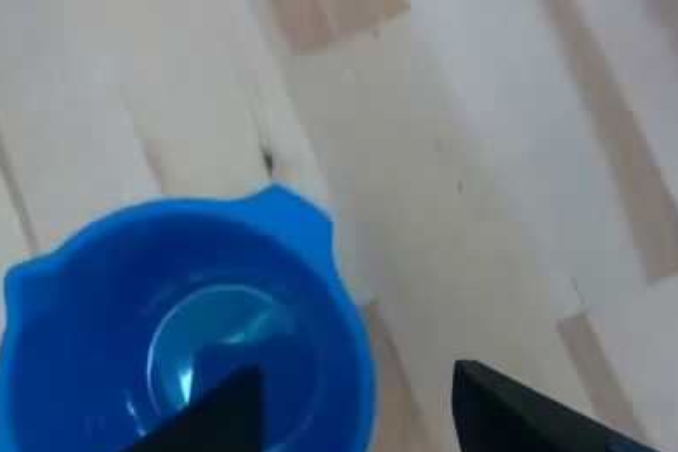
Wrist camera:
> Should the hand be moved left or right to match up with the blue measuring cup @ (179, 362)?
Pretty sure it's left.
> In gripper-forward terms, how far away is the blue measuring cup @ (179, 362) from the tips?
46 mm in the pointing direction.
